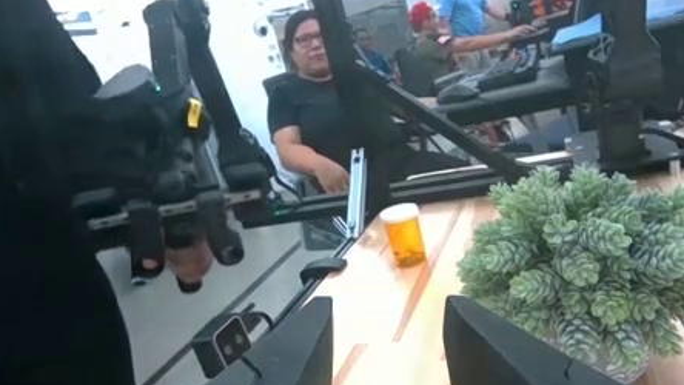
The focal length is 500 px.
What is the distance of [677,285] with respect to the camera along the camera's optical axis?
27.2cm

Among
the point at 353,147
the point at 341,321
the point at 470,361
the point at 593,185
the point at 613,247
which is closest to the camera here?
the point at 470,361

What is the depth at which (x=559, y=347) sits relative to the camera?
0.279 meters

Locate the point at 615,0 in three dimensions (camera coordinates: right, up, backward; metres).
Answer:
(0.318, 0.222, -0.594)

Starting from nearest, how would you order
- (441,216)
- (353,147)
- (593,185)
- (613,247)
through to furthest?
(613,247)
(593,185)
(441,216)
(353,147)

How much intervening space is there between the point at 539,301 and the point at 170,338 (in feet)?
8.424

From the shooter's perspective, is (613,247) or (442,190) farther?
(442,190)

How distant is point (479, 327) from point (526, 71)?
1.285 meters

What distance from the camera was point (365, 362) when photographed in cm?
43.1

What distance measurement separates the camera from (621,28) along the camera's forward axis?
0.603m

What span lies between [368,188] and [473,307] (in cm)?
71.2

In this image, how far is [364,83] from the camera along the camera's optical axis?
768mm

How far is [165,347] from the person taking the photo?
2.456 meters

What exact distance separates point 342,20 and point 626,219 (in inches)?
21.72

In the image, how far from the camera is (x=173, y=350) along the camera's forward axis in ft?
7.854

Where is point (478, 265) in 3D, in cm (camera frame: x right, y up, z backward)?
(8.6, -4.6, -31.4)

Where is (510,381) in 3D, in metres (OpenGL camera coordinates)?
(0.024, -0.027, -0.070)

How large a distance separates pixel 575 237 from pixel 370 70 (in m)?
0.530

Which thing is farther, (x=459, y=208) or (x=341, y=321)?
(x=459, y=208)

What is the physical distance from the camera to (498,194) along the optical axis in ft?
1.127

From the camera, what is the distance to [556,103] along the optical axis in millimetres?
1186

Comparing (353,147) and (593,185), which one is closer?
(593,185)

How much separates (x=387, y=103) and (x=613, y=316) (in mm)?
566
